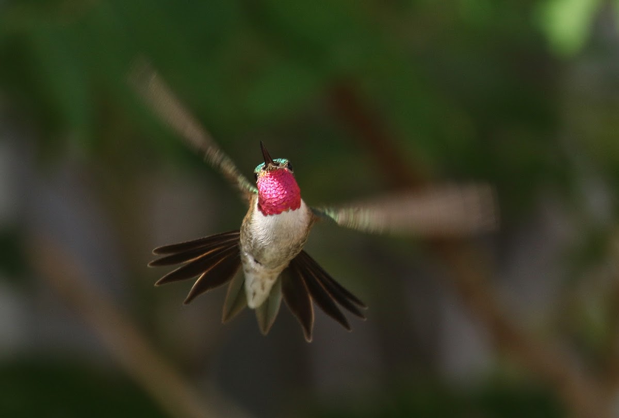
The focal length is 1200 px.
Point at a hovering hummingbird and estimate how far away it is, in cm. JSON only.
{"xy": [293, 228], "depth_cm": 30.9}
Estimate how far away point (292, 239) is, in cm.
31.0
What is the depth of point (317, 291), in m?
0.35
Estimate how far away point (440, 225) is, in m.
0.28
